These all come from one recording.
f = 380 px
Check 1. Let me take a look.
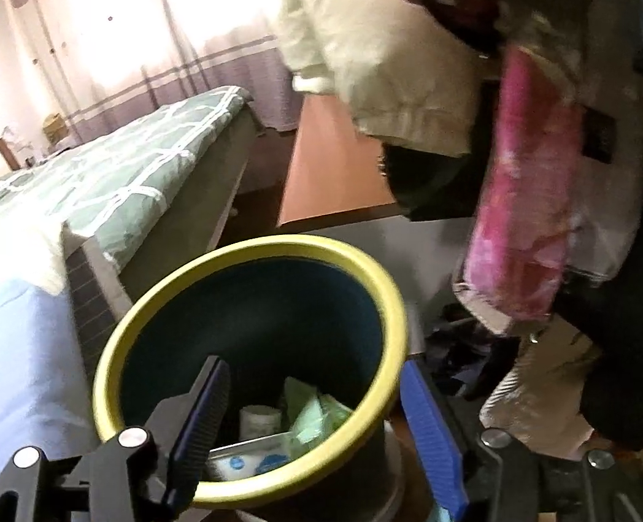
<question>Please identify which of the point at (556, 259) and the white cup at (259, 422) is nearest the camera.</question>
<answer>point at (556, 259)</answer>
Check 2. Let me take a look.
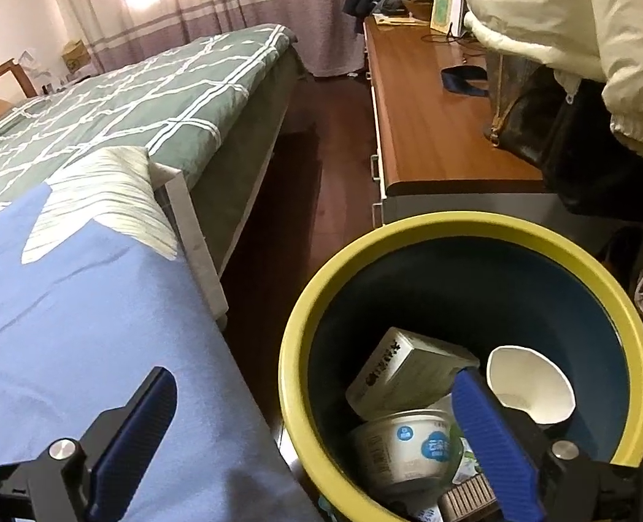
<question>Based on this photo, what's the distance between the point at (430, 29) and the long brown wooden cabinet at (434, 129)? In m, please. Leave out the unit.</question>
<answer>1.028</answer>
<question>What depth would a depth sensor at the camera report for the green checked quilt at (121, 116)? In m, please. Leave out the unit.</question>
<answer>1.064</answer>
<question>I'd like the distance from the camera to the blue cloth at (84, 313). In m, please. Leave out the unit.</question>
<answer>0.186</answer>
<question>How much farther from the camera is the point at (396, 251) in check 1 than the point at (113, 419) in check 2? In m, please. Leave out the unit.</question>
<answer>0.554</answer>
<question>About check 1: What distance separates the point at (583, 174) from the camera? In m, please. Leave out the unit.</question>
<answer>0.147</answer>
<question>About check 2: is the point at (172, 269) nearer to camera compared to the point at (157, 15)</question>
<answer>yes</answer>
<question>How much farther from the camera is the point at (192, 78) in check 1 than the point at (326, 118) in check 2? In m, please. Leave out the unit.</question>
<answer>0.372</answer>
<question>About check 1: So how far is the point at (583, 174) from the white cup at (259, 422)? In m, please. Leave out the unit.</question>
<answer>0.377</answer>
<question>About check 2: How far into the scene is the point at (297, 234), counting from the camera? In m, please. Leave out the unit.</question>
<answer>1.535</answer>
